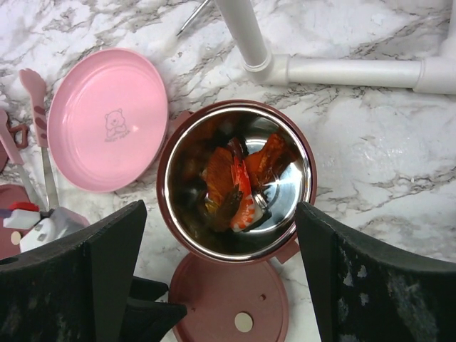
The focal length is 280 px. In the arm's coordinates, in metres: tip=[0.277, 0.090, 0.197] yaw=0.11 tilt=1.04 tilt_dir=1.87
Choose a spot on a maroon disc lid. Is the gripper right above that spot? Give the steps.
Maroon disc lid: at (236, 303)
Where the gripper would land: (275, 210)
Offset right in the picture ~ -0.049 m
Offset up in the picture ~ -0.104 m
Picture right, in the arm's axes = (cos(yaw), sin(yaw)) = (cos(0.11), sin(0.11)) = (0.994, 0.110)
Picture up, in the arm's axes = (-sin(yaw), cos(yaw)) = (-0.110, 0.994)
Move = offset right * picture right + offset up * picture up = -0.049 * (0.994, 0.110) + (-0.104) * (-0.110, 0.994) = (-0.037, -0.109) m
Target = tip + move = (0.277, 0.090) + (-0.037, -0.109) = (0.240, -0.019) m
Distance to move = sqrt((-0.037)**2 + (-0.109)**2) = 0.115 m
Lined up (within 0.02 m)? 0.115 >= 0.02, so no
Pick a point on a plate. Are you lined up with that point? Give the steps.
Plate: at (108, 119)
Where the gripper would land: (275, 210)
Offset right in the picture ~ -0.234 m
Offset up in the picture ~ 0.134 m
Picture right, in the arm's axes = (cos(yaw), sin(yaw)) = (cos(0.11), sin(0.11)) = (0.994, 0.110)
Picture up, in the arm's axes = (-sin(yaw), cos(yaw)) = (-0.110, 0.994)
Move = offset right * picture right + offset up * picture up = -0.234 * (0.994, 0.110) + 0.134 * (-0.110, 0.994) = (-0.247, 0.107) m
Target = tip + move = (0.277, 0.090) + (-0.247, 0.107) = (0.030, 0.197) m
Distance to move = sqrt((-0.247)**2 + 0.107**2) = 0.269 m
Lined up (within 0.02 m)? 0.269 >= 0.02, so no
